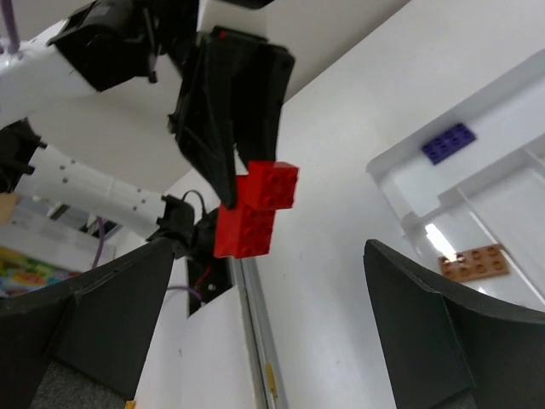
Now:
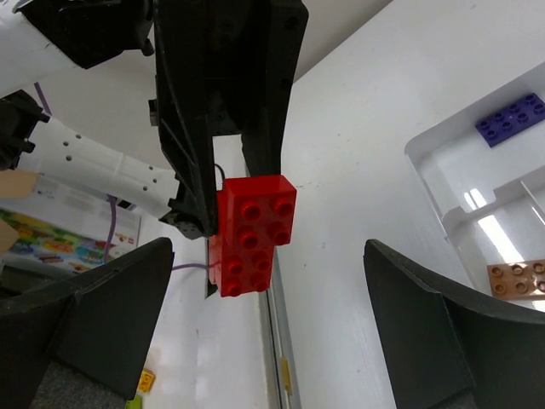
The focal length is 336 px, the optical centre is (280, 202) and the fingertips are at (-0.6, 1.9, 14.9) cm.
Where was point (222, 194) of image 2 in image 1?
[241, 177]
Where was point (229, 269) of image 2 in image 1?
[245, 233]
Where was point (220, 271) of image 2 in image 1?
[238, 235]
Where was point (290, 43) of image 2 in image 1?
[282, 78]
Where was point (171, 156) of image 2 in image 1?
[189, 156]
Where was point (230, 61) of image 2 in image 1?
[236, 91]
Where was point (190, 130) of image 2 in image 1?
[219, 130]
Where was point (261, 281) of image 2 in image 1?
[266, 246]
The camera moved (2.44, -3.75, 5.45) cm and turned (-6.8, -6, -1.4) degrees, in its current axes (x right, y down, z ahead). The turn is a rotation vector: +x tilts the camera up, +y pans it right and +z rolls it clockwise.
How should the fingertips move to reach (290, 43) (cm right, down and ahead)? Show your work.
Match in image 1: (282, 78)
Lens distortion: small
With the camera's turn undone = (282, 78) rotated by (6.8, 6, 1.4) degrees = (322, 30)
Parallax in x = 322 - 290 = 32 px
Pixels from centre = 322 - 280 = 42 px
Depth = (focal length * move right - pixels from centre * move ahead) / parallax = (336 * 2.44 - 42 * 5.45) / 32 = (819.84 - 228.9) / 32 = 590.94 / 32 = 18.5 cm
Right of the camera = (x - centre x) * depth / focal length = (290 - 280) * 18.5 / 336 = 0.6 cm
Down from the camera = (y - centre y) * depth / focal length = (43 - 202) * 18.5 / 336 = -8.8 cm
From the fingertips = (right, down, depth) - fingertips = (0.6, -8.8, 18.5) - (-0.6, 1.9, 14.9) = (1.2, -10.7, 3.6) cm
Between the fingers? no
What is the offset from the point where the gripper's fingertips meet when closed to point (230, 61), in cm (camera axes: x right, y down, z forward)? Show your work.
Match in image 1: (236, 91)
Lens distortion: small
With the camera's turn undone = (236, 91) rotated by (6.8, 6, 1.4) degrees = (274, 45)
Parallax in x = 274 - 230 = 44 px
Pixels from centre = 274 - 280 = -6 px
Depth = (focal length * move right - pixels from centre * move ahead) / parallax = (336 * 2.44 - (-6) * 5.45) / 44 = (819.84 - (-32.7)) / 44 = 852.54 / 44 = 19.4 cm
Right of the camera = (x - centre x) * depth / focal length = (230 - 280) * 19.4 / 336 = -2.9 cm
Down from the camera = (y - centre y) * depth / focal length = (61 - 202) * 19.4 / 336 = -8.1 cm
From the fingertips = (right, down, depth) - fingertips = (-2.9, -8.1, 19.4) - (-0.6, 1.9, 14.9) = (-2.3, -10.0, 4.5) cm
Between the fingers? no
